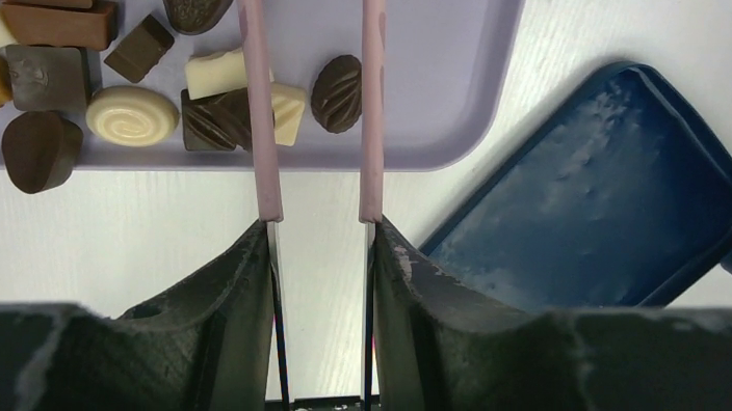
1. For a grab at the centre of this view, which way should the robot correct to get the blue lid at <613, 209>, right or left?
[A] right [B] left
A
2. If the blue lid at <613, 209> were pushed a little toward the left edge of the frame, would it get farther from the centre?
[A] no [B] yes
A
